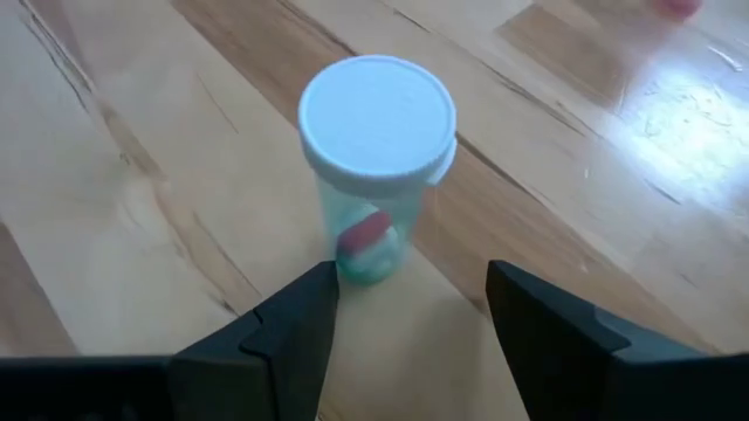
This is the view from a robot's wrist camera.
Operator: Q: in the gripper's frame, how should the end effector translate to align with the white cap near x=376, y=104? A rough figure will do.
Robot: 11 millimetres left / 50 millimetres up
